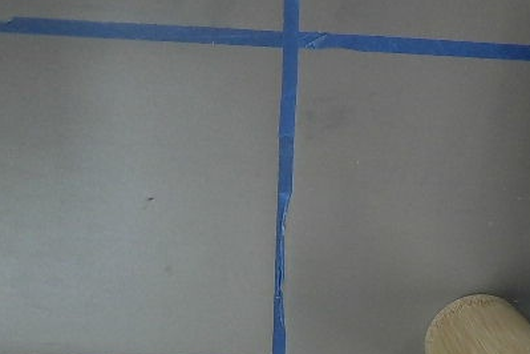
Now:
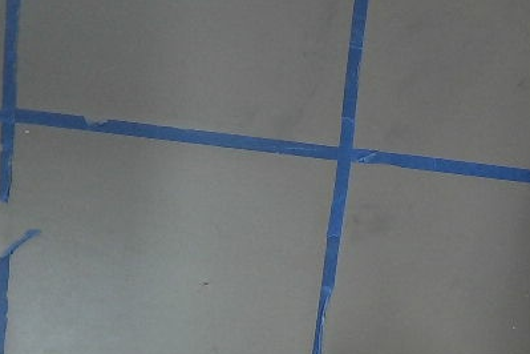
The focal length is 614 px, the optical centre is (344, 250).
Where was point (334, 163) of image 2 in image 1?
[278, 50]
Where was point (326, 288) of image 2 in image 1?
[283, 194]
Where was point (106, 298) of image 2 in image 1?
[43, 222]
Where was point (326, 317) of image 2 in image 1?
[286, 226]
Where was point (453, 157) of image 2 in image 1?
[415, 35]
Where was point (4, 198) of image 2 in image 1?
out of view
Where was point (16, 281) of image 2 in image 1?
out of view
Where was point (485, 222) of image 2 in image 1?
[455, 109]
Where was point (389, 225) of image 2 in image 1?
[348, 119]
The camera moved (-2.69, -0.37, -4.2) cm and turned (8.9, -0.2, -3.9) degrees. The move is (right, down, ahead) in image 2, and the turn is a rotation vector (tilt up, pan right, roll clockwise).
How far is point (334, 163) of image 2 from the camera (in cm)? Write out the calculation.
Match in image 1: (278, 50)
Lens distortion: small
With the camera's turn undone = (278, 50) rotated by (-8.9, 0.2, 3.9) degrees = (293, 147)
Parallax in x = 293 - 334 = -41 px
Pixels from centre = 293 - 344 = -51 px
Depth = (focal length × move right - pixels from centre × move ahead) / parallax = (614 × (-2.69) - (-51) × (-4.2)) / (-41) = (-1651.66 - 214.2) / (-41) = -1865.86 / (-41) = 45.5 cm
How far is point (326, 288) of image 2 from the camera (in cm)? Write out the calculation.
Match in image 1: (283, 194)
Lens distortion: small
With the camera's turn undone = (283, 194) rotated by (-8.9, 0.2, 3.9) degrees = (286, 286)
Parallax in x = 286 - 326 = -40 px
Pixels from centre = 286 - 344 = -58 px
Depth = (focal length × move right - pixels from centre × move ahead) / parallax = (614 × (-2.69) - (-58) × (-4.2)) / (-40) = (-1651.66 - 243.6) / (-40) = -1895.26 / (-40) = 47.4 cm
